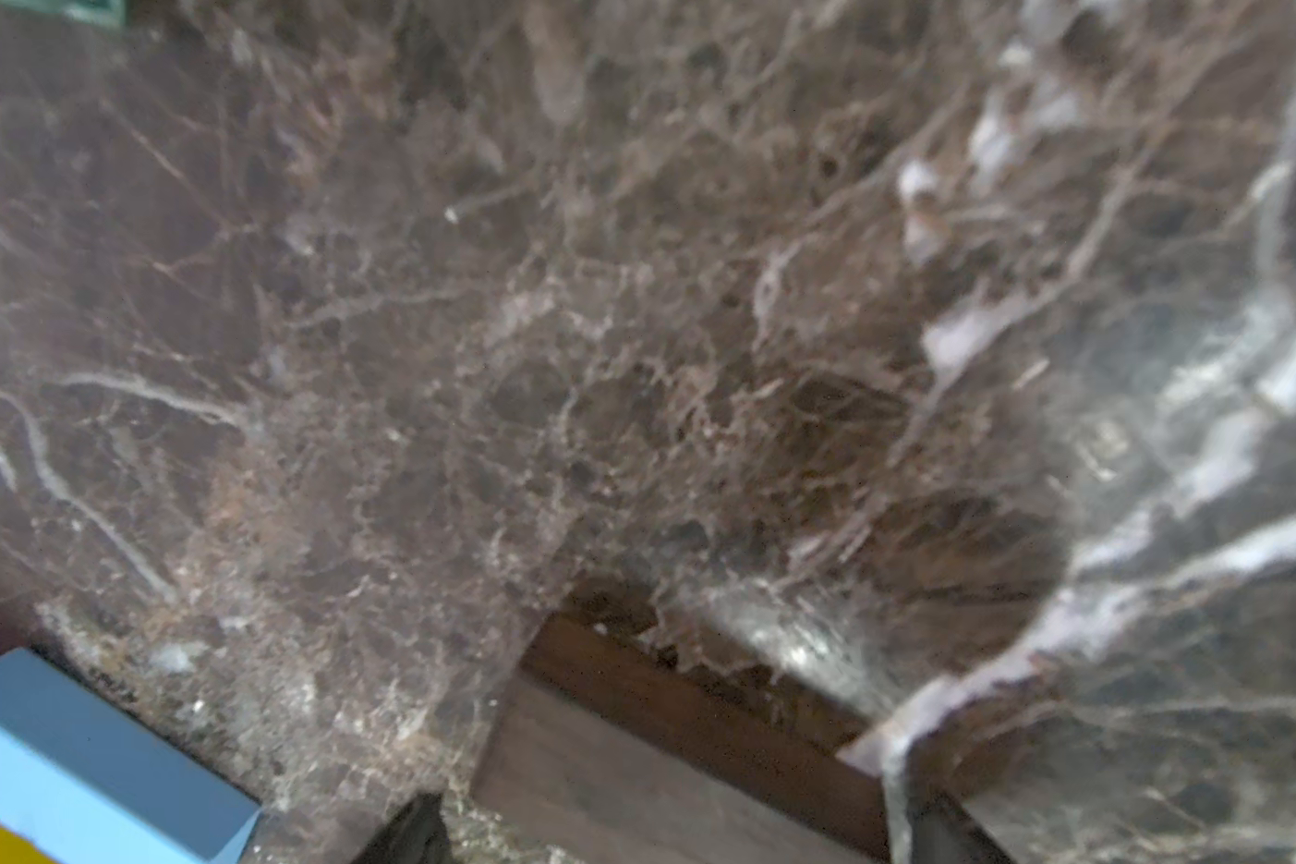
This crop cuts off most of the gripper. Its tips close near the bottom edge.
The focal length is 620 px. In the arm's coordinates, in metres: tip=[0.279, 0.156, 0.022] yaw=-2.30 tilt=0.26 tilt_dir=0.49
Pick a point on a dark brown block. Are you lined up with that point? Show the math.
Dark brown block: at (660, 754)
Where the gripper would land: (679, 831)
Offset right in the picture ≈ -0.002 m
Offset up in the picture ≈ 0.017 m
Picture right, in the arm's axes = (cos(yaw), sin(yaw)) = (cos(-2.30), sin(-2.30)) = (-0.666, -0.746)
Picture up, in the arm's axes = (-sin(yaw), cos(yaw)) = (0.746, -0.666)
Move = offset right × picture right + offset up × picture up = -0.002 × (-0.666, -0.746) + 0.017 × (0.746, -0.666) = (0.014, -0.010) m
Goal = tip + move = (0.279, 0.156) + (0.014, -0.010) = (0.293, 0.146) m
Length of the move = √(0.014² + (-0.010)²) = 0.017 m
Lined up (within 0.02 m)? 0.017 < 0.02, so yes
